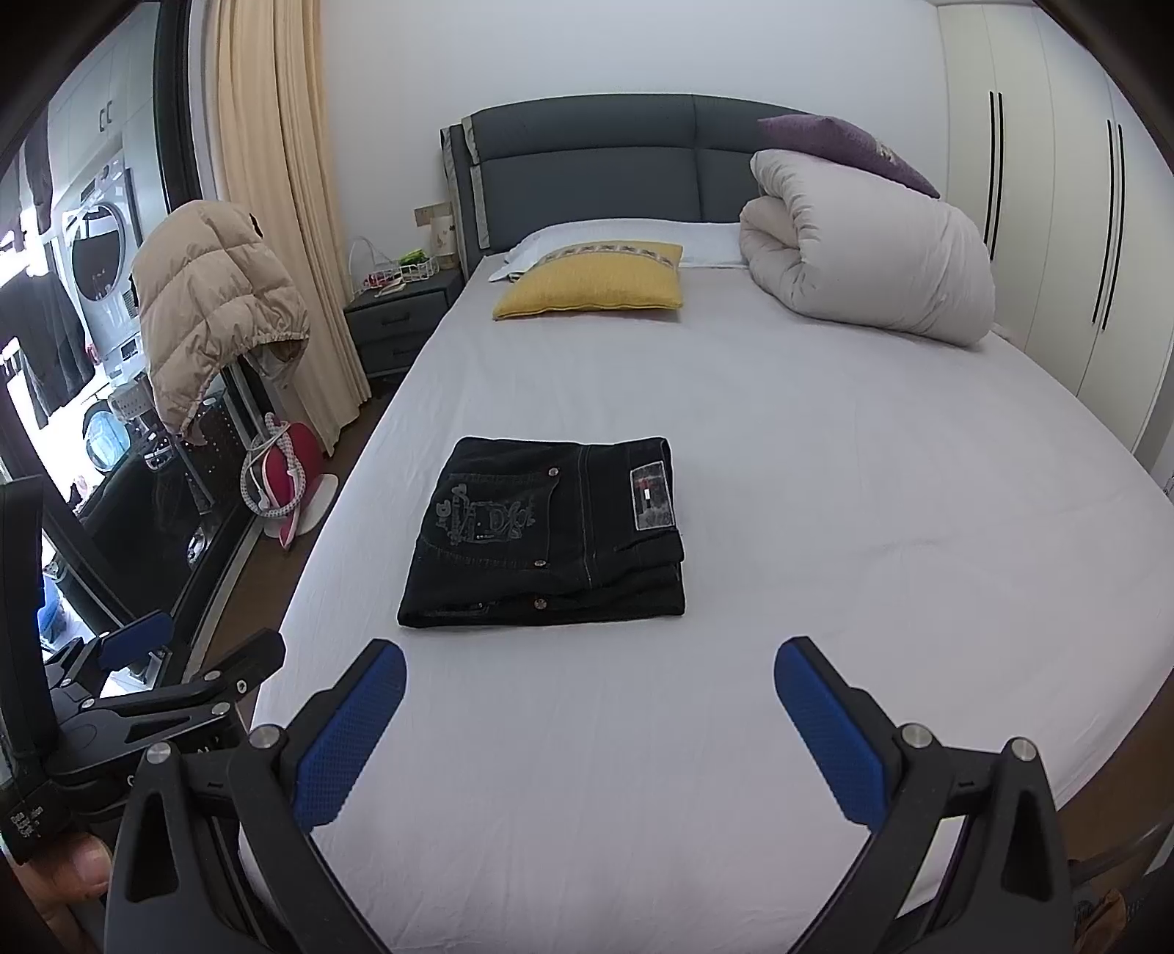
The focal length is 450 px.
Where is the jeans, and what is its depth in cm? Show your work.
Pixel: (532, 534)
Edge pixels: (419, 532), (675, 528)
Span in the image = √((675 - 419)² + (532 - 528)²) = 256 px
Physical span ≈ 24.2 cm
Depth = focal length × physical span / span in the image = 450 × 24.2 / 256 = 42.5 cm
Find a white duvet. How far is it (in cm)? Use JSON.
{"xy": [841, 243], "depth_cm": 79.0}
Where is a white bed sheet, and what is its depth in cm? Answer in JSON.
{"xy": [919, 505], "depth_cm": 45.2}
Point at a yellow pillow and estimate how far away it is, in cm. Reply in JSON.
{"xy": [593, 276], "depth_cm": 91.6}
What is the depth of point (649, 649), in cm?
35.2
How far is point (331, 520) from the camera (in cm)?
48.3
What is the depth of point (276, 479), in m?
1.086
